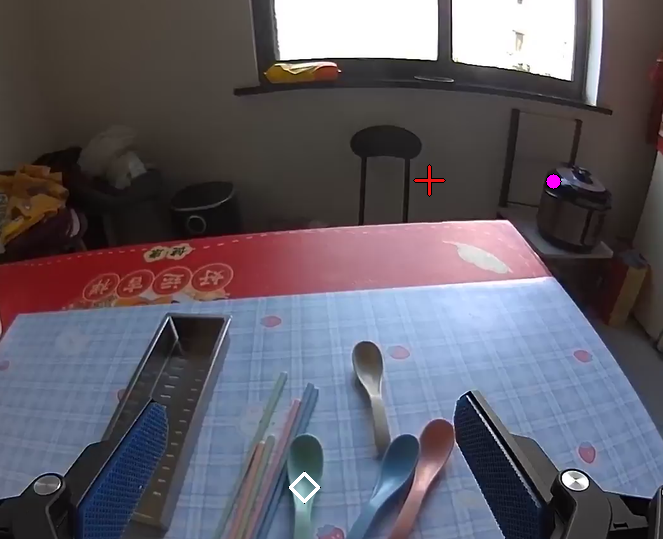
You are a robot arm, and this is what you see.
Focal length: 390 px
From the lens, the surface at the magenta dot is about 1227 millimetres away.
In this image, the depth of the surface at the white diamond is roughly 330 millimetres.
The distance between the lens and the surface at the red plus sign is 1478 millimetres.
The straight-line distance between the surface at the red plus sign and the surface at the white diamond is 1337 millimetres.
